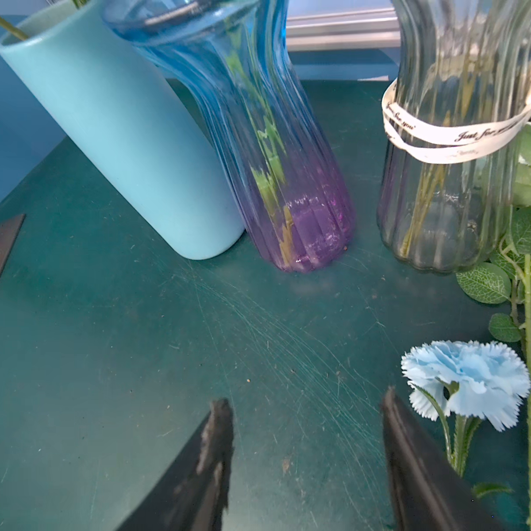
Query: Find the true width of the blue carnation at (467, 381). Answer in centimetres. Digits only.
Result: 4.2
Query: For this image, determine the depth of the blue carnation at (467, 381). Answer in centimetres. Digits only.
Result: 17.7
